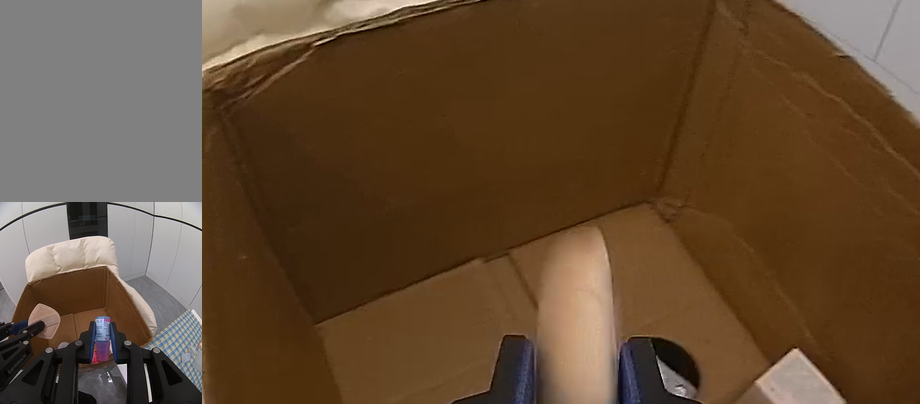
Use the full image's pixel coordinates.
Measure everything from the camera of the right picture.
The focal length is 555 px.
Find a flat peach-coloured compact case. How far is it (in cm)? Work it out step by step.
Pixel: (575, 354)
Endpoints: (538, 355), (617, 351)
Apparent span = √((617 - 538)² + (355 - 351)²) = 79 px
True span ≈ 1.6 cm
Distance from the camera = focal length × true span / apparent span = 555 × 1.6 / 79 = 11.2 cm
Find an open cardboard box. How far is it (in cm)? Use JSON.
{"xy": [439, 110], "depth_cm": 28.3}
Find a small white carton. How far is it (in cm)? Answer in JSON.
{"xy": [790, 400], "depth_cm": 30.3}
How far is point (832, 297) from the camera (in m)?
0.313
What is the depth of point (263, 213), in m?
0.263
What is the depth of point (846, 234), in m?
0.289
